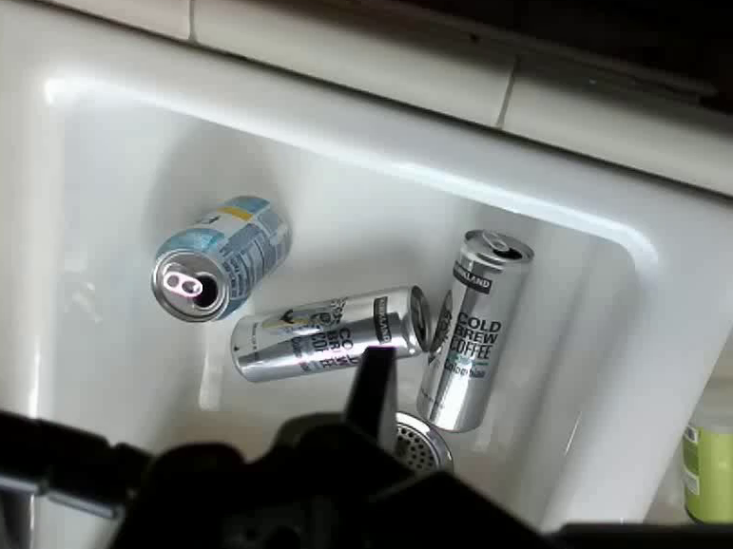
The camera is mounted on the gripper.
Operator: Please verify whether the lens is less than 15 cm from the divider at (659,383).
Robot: no
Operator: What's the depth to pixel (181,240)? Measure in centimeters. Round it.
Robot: Maybe 48 cm.
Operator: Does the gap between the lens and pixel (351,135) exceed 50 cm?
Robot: no
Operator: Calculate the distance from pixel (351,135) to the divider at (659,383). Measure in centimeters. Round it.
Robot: I get 20 cm.
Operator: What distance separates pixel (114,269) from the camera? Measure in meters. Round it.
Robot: 0.48 m or so.
